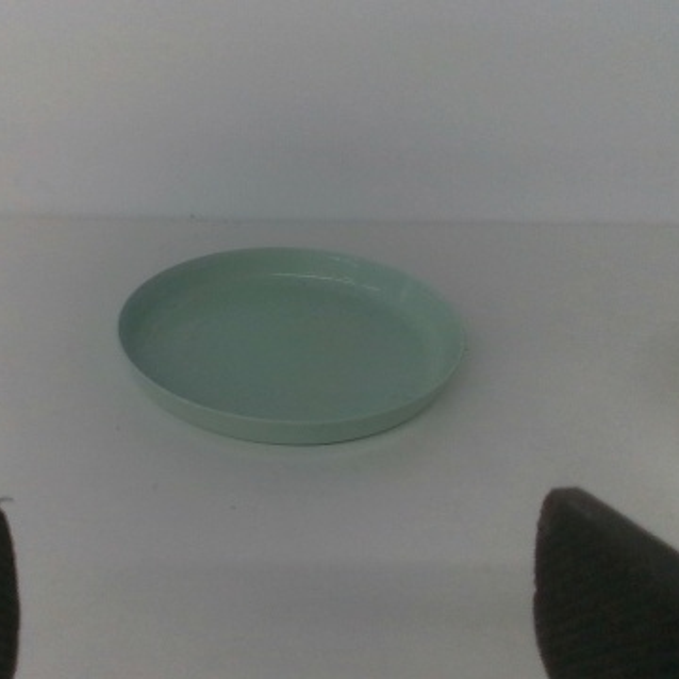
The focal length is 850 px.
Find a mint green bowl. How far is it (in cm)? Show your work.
Location: (293, 346)
Edges: (123, 347), (463, 347)
Size in pixels = 463 - 123 = 340 px
True size ≈ 18.2 cm
Depth = focal length * true size / size in pixels = 850 * 18.2 / 340 = 45.5 cm
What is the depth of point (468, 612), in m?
0.320
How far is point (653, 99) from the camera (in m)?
0.599
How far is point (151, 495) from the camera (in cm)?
37.4
